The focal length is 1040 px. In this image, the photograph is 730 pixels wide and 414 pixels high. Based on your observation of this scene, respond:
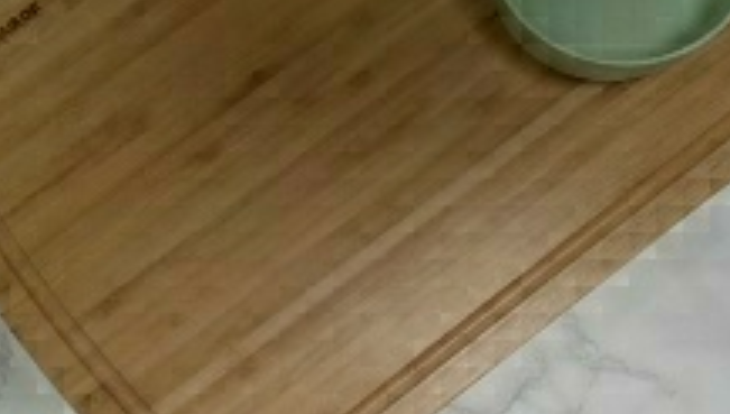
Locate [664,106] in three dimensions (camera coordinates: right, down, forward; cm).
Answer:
(13.7, -4.6, 46.9)

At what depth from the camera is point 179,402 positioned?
0.464 m

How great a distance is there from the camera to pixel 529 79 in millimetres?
470

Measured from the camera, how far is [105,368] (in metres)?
0.467

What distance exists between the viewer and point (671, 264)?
47.2 cm

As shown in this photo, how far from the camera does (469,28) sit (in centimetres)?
47.2

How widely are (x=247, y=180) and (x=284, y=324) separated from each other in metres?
0.067

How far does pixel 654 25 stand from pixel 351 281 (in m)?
0.178

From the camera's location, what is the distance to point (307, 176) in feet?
1.539

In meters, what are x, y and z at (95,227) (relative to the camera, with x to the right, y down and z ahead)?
(-0.120, 0.009, 0.472)

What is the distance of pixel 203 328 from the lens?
1.531 ft

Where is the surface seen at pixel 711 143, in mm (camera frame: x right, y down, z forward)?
(159, -29, 469)

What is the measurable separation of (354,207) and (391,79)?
6.1 centimetres

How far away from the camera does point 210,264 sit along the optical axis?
1.536ft

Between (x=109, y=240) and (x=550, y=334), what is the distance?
20.3 centimetres

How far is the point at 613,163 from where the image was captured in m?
0.468

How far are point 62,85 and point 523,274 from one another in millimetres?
225

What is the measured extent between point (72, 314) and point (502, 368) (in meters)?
0.194
